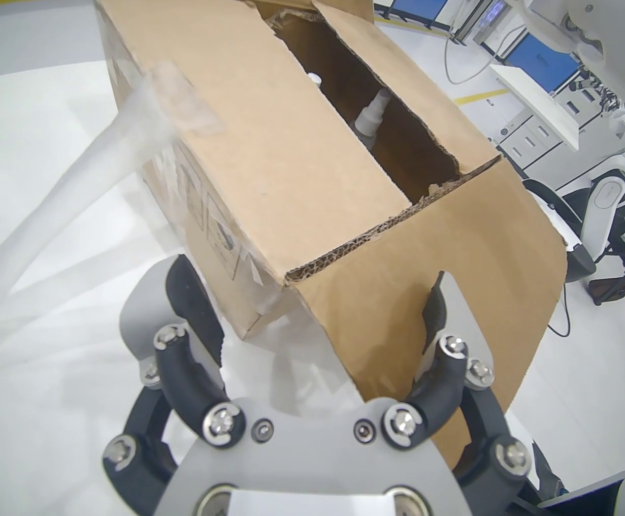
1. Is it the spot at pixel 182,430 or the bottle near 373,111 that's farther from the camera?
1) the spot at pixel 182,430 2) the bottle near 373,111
2
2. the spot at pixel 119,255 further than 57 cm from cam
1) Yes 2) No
2
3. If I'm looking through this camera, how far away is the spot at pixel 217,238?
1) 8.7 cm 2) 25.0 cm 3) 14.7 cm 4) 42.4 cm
3
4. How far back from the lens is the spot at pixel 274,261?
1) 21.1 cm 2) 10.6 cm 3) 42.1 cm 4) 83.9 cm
2
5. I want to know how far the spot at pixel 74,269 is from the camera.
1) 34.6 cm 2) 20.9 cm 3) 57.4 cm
2
